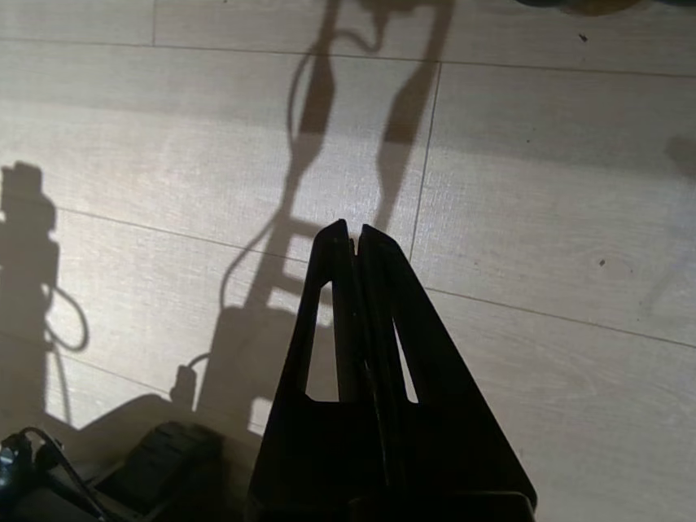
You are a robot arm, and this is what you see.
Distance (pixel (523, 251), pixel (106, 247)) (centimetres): 46.9
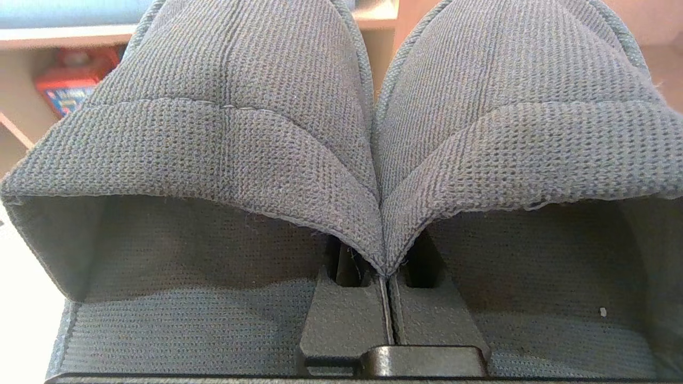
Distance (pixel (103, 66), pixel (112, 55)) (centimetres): 4.4
